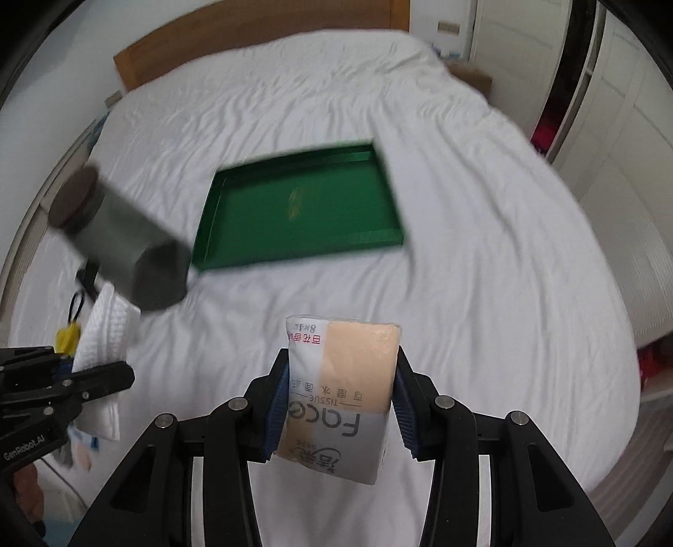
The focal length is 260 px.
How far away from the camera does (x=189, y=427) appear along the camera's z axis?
0.206ft

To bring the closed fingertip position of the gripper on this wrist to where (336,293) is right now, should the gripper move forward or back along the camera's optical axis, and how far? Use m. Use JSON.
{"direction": "forward", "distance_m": 0.221}

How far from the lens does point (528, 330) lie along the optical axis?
30.3 cm

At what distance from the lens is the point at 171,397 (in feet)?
0.97

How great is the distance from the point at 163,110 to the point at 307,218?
3.069ft

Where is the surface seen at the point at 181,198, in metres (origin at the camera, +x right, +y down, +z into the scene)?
(-0.327, -0.173, 0.448)

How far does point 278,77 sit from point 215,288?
2.655 ft

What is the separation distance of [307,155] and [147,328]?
410mm

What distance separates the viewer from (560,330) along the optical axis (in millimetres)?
296

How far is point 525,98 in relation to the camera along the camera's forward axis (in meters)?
0.80

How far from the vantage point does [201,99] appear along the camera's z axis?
69.3 centimetres

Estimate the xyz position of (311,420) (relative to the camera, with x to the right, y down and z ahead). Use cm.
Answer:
(-1.2, 5.5, 9.6)

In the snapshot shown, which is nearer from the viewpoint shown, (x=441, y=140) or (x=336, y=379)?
(x=336, y=379)

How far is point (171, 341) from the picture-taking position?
0.33 m

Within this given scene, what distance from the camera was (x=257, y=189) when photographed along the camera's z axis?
439 mm

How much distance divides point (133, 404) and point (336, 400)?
1.323ft

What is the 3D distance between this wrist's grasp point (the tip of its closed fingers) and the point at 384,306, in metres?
0.21

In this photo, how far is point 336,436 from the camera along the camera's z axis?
0.09 meters

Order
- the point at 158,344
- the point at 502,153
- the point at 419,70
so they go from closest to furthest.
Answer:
the point at 158,344, the point at 502,153, the point at 419,70

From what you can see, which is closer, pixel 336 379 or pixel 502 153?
pixel 336 379

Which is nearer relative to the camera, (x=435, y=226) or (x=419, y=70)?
(x=435, y=226)

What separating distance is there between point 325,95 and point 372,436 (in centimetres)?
77.4

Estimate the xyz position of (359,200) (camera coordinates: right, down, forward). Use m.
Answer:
(0.029, -0.135, 0.415)

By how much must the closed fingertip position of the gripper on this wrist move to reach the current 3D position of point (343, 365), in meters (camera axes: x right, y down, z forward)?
(0.000, -0.005, -0.032)

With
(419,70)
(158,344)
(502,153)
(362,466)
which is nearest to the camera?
(362,466)

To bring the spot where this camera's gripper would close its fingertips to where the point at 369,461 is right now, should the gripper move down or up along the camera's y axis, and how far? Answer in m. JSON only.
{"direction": "down", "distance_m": 0.035}

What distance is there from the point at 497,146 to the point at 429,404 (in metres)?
0.63
